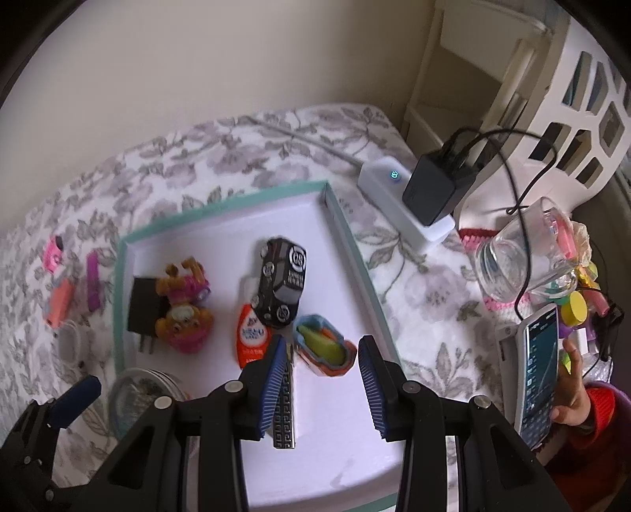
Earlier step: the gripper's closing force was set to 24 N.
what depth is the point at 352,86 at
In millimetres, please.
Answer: ~338 millimetres
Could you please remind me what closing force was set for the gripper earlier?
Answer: It was set to 24 N.
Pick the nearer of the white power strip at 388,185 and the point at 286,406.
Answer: the point at 286,406
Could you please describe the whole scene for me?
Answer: A robot's dark gripper reaches over a white tray with a teal rim, which holds a black toy car, a red and white bottle and several other small items. The tray rests on a floral cloth, with a white power strip and a clear glass jug nearby. At the right, a person's hand is beside a device with a lit screen.
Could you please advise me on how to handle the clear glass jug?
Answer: Please grip it gently and keep it clear of the black cable, as glass can break.
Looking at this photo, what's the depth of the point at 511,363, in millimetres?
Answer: ~193 millimetres
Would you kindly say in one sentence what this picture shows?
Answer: The picture shows a robot gripper above a tray of toys and small household items on a flower-patterned cloth.
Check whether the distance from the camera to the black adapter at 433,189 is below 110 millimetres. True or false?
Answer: false
